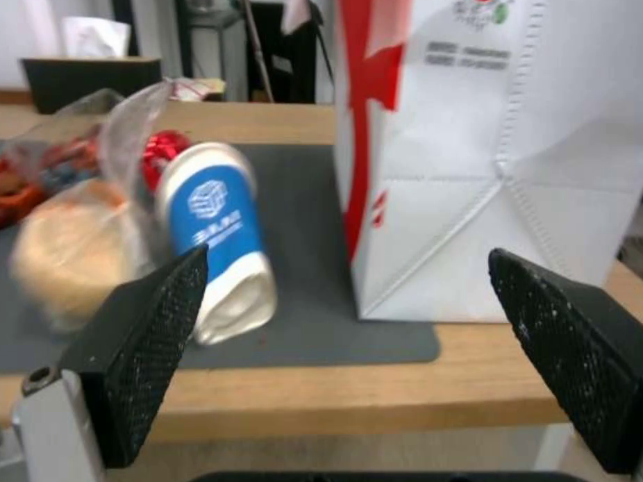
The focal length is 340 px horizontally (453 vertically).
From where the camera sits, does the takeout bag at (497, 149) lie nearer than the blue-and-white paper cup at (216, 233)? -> Yes
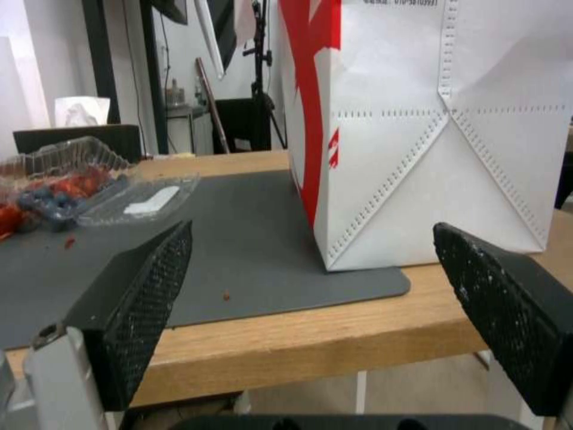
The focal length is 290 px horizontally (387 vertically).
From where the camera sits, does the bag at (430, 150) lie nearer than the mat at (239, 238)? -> Yes
